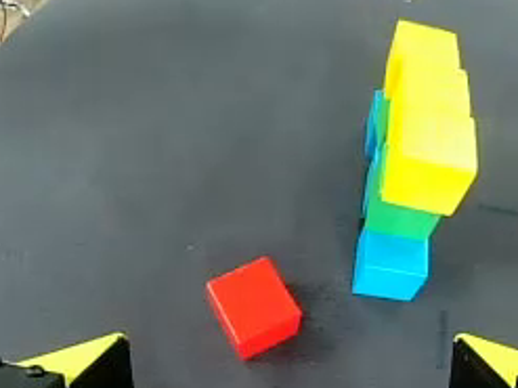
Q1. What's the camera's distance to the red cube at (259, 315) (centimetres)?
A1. Around 17.4 centimetres.

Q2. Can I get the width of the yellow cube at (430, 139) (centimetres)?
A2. Maybe 3.3 centimetres.

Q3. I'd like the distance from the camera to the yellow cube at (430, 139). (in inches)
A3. Looks like 6.3 inches.

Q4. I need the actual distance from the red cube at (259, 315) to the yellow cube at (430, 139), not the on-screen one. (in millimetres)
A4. It comes to 97 millimetres.

